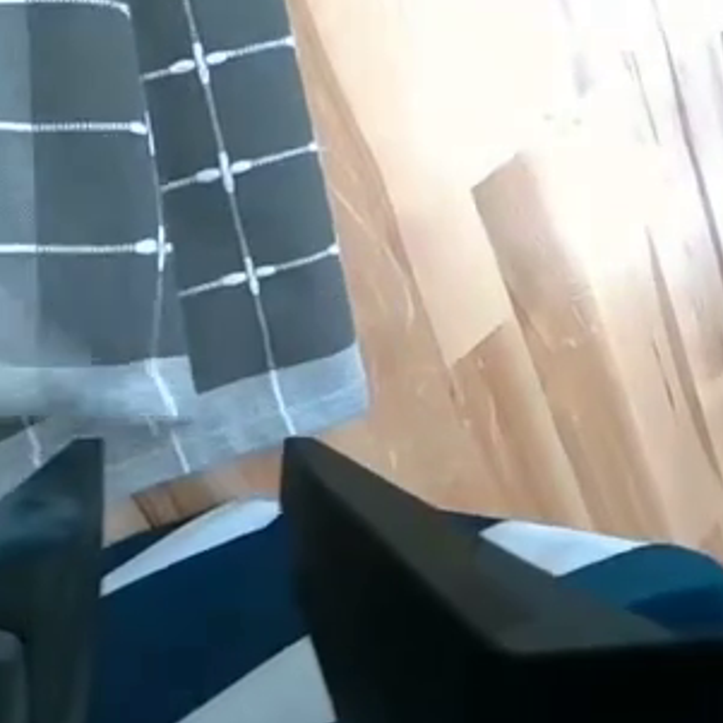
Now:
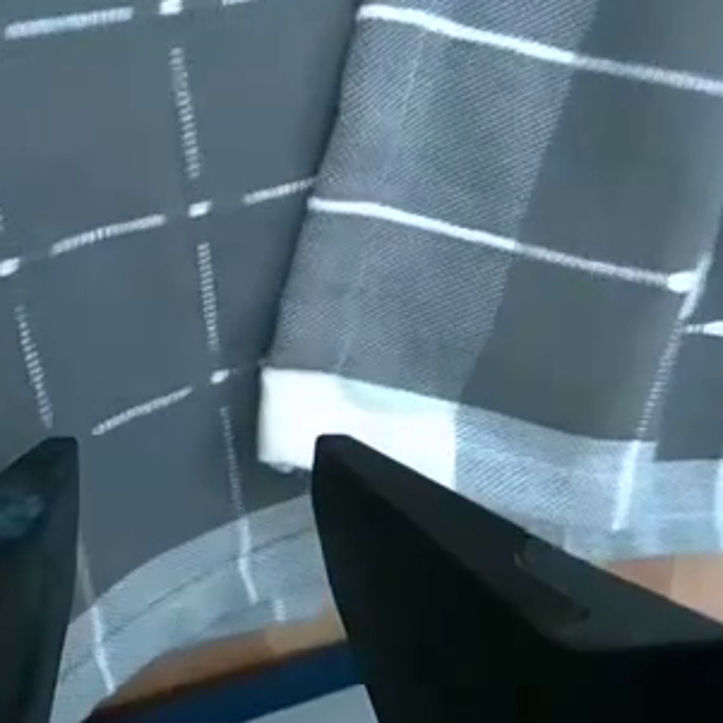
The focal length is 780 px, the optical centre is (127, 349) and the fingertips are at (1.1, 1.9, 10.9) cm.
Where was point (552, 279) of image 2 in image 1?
[69, 264]
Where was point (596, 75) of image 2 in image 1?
[48, 134]
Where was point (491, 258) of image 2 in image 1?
[22, 259]
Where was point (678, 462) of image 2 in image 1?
[242, 380]
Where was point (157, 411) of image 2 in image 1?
out of view
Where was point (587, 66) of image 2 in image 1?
[40, 129]
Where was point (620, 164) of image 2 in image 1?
[82, 183]
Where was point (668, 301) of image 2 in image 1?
[144, 260]
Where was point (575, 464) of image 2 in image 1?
[122, 386]
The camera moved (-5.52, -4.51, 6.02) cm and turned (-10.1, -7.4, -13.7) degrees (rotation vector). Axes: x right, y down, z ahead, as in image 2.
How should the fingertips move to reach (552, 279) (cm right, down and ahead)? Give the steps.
In image 1: (69, 264)
Lens distortion: small
Corrected for the turn = (69, 264) rotated by (10.1, 7.4, 13.7) degrees = (208, 122)
Parallax in x = 208 - 552 = -344 px
Pixels from centre = 208 - 127 = 81 px
Depth = (focal length * move right - pixels from centre * move ahead) / parallax = (780 * (-5.52) - 81 * 6.02) / (-344) = (-4305.6 - 487.62) / (-344) = -4793.22 / (-344) = 13.9 cm
Right of the camera = (x - centre x) * depth / focal length = (552 - 127) * 13.9 / 780 = 7.6 cm
Down from the camera = (y - centre y) * depth / focal length = (279 - 349) * 13.9 / 780 = -1.2 cm
Offset = (right, down, depth) - fingertips = (7.6, -1.2, 13.9) - (1.1, 1.9, 10.9) = (6.5, -3.1, 3.0) cm
If I closed now, would that point be between the fingertips? no
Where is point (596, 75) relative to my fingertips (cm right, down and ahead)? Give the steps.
In image 1: (48, 134)
Lens distortion: small
Corrected for the turn = (48, 134) rotated by (10.1, 7.4, 13.7) degrees = (220, -23)
Parallax in x = 220 - 596 = -376 px
Pixels from centre = 220 - 127 = 93 px
Depth = (focal length * move right - pixels from centre * move ahead) / parallax = (780 * (-5.52) - 93 * 6.02) / (-376) = (-4305.6 - 559.86) / (-376) = -4865.46 / (-376) = 12.9 cm
Right of the camera = (x - centre x) * depth / focal length = (596 - 127) * 12.9 / 780 = 7.8 cm
Down from the camera = (y - centre y) * depth / focal length = (75 - 349) * 12.9 / 780 = -4.5 cm
Offset = (right, down, depth) - fingertips = (7.8, -4.5, 12.9) - (1.1, 1.9, 10.9) = (6.7, -6.4, 2.0) cm
If I closed now, would that point be between the fingertips? no
